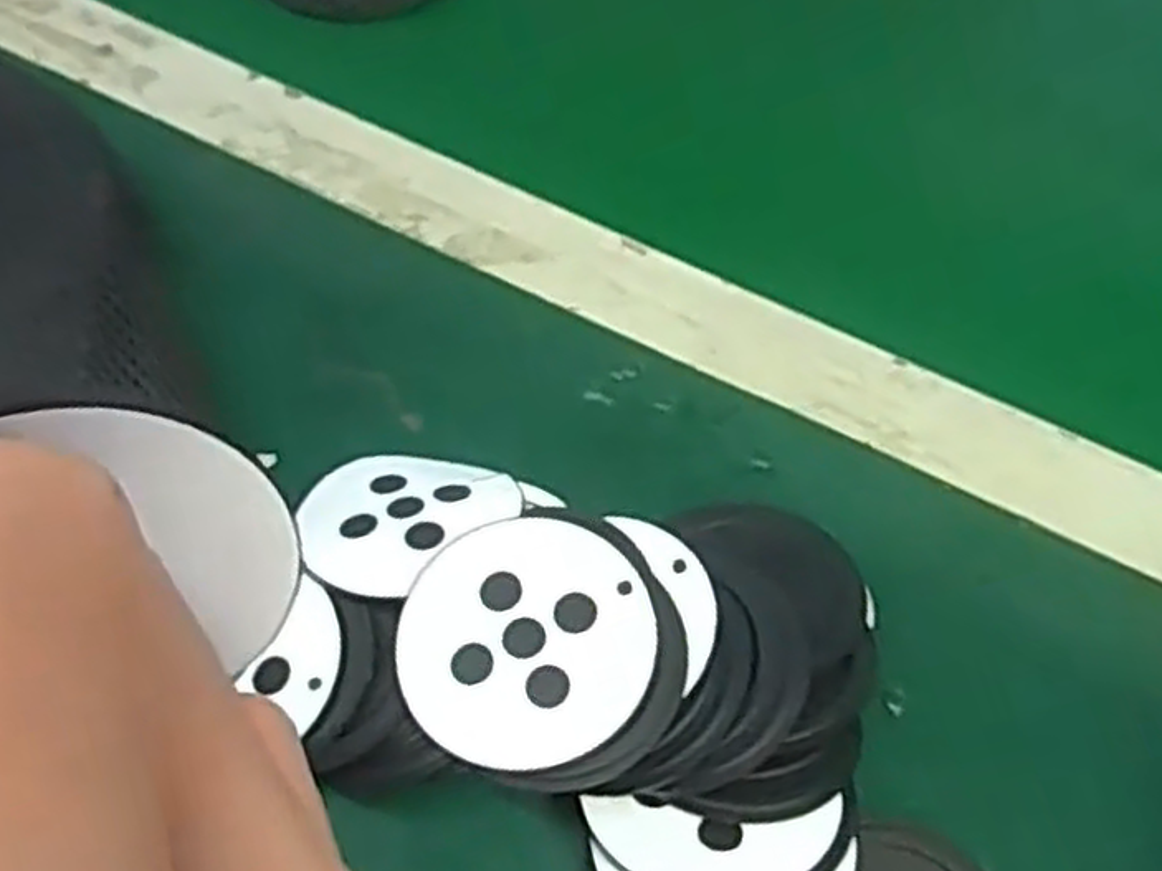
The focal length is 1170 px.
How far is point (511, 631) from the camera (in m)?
0.281
